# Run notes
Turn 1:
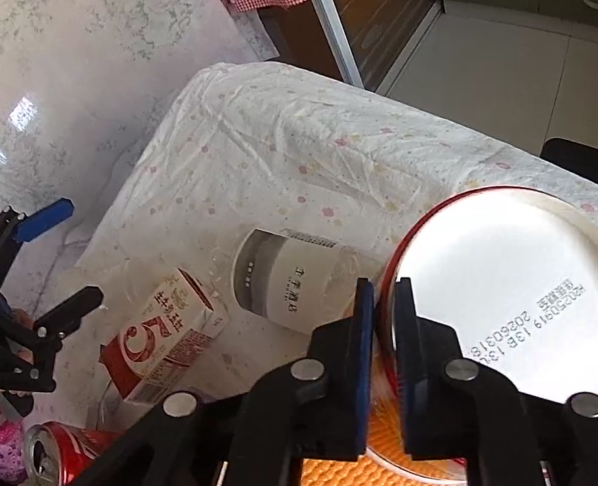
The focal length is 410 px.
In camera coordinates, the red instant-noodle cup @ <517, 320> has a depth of 127 mm.
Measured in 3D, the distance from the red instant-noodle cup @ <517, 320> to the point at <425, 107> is 1209 mm.
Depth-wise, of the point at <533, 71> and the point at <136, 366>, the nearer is the point at <136, 366>.
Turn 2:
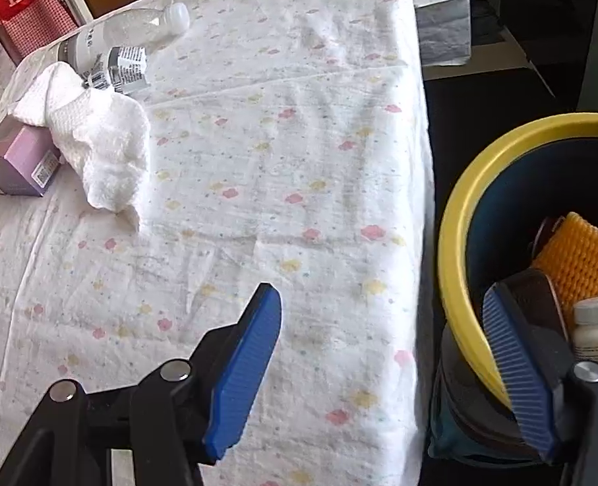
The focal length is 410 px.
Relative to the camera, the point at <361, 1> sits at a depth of 307 mm.
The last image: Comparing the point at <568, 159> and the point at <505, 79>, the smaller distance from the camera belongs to the point at <568, 159>.
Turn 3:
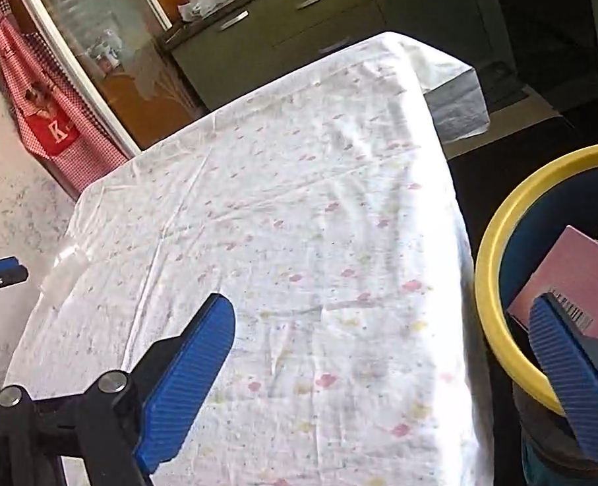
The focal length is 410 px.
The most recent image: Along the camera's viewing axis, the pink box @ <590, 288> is 205 mm out.
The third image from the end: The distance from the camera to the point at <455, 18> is 1326 mm.
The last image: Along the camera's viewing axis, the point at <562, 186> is 278 mm out.
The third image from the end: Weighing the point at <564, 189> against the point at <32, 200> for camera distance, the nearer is the point at <564, 189>.
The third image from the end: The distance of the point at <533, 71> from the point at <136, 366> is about 1379 mm.
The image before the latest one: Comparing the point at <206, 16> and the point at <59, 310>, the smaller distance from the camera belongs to the point at <59, 310>.
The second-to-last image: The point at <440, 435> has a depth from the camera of 575 mm.
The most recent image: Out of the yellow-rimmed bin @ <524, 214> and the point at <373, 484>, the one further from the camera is the yellow-rimmed bin @ <524, 214>.
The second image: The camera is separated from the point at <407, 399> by 154 mm.
